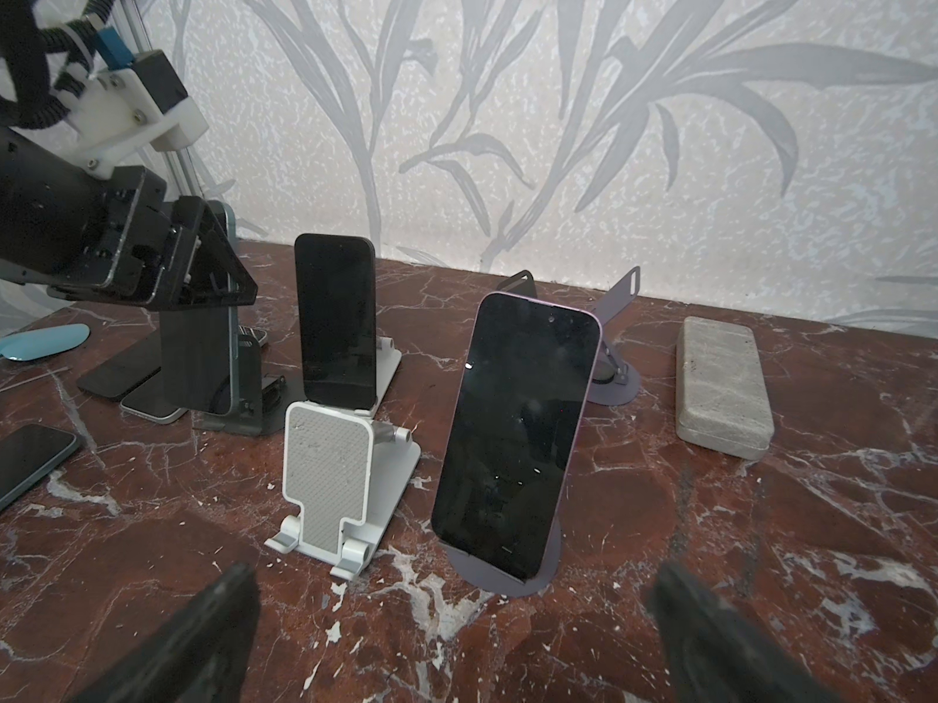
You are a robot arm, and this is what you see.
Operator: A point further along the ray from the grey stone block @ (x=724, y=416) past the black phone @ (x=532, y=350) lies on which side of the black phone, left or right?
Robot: left
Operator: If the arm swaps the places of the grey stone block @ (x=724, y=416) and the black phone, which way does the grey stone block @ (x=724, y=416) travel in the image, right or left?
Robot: left
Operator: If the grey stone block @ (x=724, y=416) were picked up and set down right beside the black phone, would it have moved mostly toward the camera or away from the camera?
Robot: toward the camera
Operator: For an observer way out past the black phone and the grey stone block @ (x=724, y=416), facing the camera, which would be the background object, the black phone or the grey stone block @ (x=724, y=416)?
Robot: the black phone
